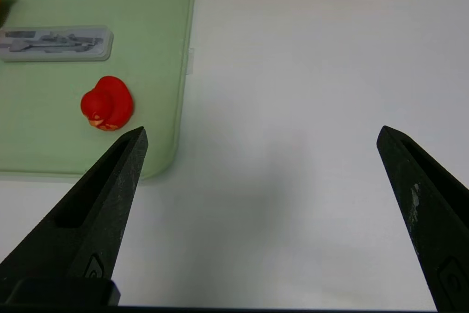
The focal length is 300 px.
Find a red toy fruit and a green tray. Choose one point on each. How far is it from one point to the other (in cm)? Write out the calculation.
Red toy fruit: pixel (106, 102), depth ≈ 25.8 cm
Green tray: pixel (24, 134), depth ≈ 29.8 cm
Offset in the image plane ≈ 10.3 cm
Depth offset = 29.8 - 25.8 = 4.0 cm
Total distance = √(offset in the image plane² + depth offset²) = √(10.3² + 4.0²) = 11.0 cm
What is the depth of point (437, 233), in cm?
7.9
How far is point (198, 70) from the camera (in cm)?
29.5
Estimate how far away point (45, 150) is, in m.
0.290
